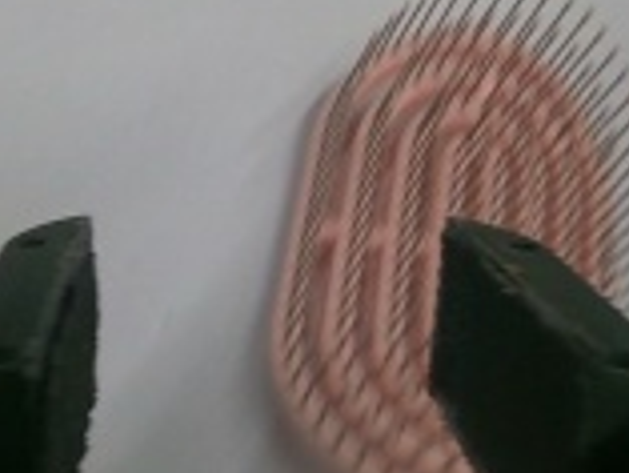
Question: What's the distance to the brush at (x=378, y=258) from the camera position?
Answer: 0.188m.

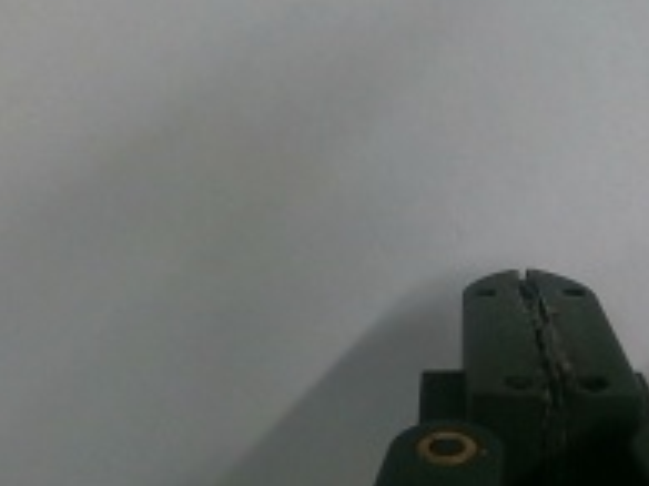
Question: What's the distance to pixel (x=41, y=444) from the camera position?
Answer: 0.118m.

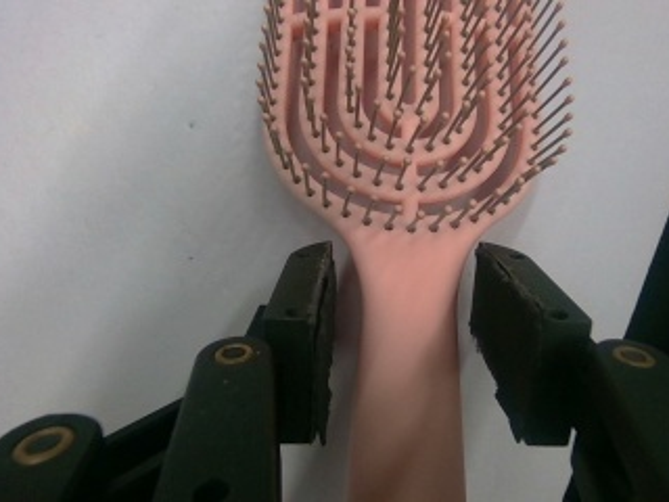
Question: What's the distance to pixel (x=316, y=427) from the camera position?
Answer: 0.076m.

